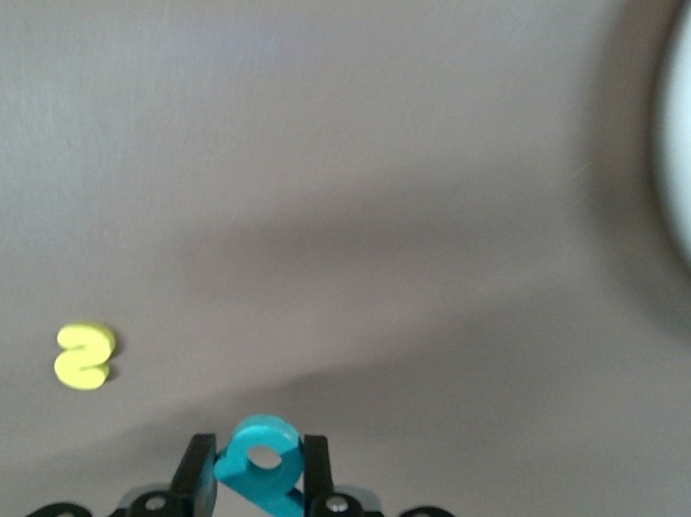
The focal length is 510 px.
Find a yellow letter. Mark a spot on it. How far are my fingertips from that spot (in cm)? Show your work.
Where the fingertips would meet: at (261, 466), depth ≈ 16.4 cm
Yellow letter: at (80, 366), depth ≈ 18.9 cm
Forward = object depth - fingertip depth = 18.9 - 16.4 = 2.5 cm
Right of the fingertips ≈ -7.0 cm
Down from the fingertips ≈ -2.8 cm
Total distance = sqrt(forward^2 + right^2 + down^2) = sqrt(2.5^2 + (-7.0)^2 + (-2.8)^2) = 7.9 cm
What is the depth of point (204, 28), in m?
0.177
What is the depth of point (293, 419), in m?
0.210
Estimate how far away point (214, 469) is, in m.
0.155
